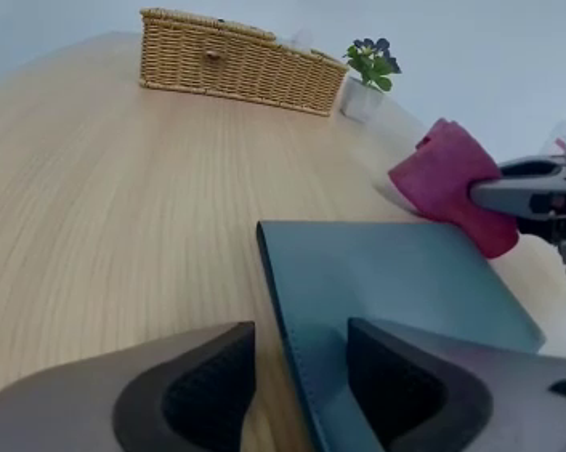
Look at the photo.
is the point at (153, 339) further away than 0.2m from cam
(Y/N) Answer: N
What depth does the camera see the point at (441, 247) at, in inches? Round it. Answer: 8
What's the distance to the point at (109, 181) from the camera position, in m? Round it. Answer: 0.16
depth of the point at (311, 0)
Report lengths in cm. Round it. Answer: 60
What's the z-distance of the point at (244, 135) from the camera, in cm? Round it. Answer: 26
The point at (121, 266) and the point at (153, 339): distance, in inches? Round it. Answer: 2
